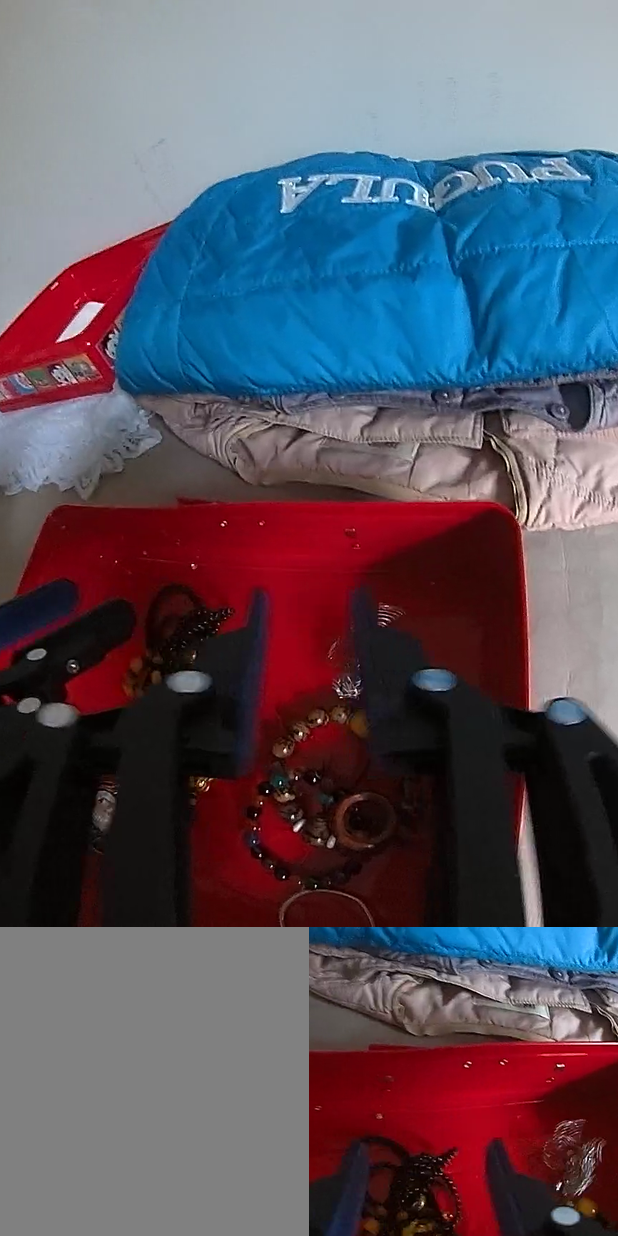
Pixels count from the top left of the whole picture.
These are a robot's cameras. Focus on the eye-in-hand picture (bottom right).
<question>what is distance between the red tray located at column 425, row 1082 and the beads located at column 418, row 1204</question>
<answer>2.6 inches</answer>
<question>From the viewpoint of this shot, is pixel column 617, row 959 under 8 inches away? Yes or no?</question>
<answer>no</answer>
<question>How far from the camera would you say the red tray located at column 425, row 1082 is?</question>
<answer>7.5 inches</answer>
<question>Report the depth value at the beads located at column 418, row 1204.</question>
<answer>7.3 inches</answer>
